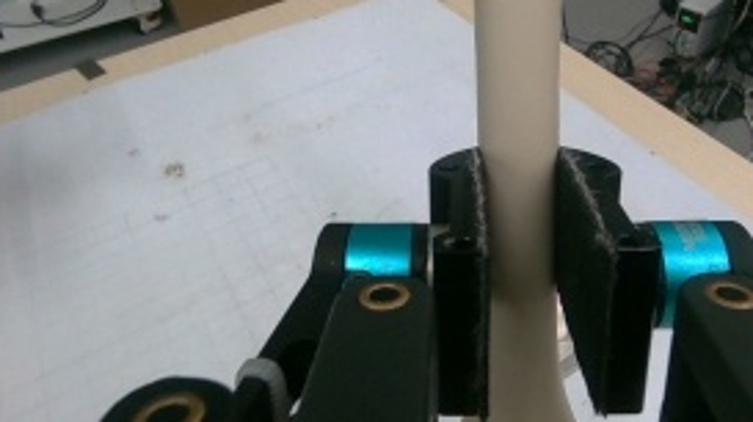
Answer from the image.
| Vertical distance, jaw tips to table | 9.7 in. |
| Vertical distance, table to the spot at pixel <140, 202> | 0.0 in. |
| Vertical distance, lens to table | 12.9 in. |
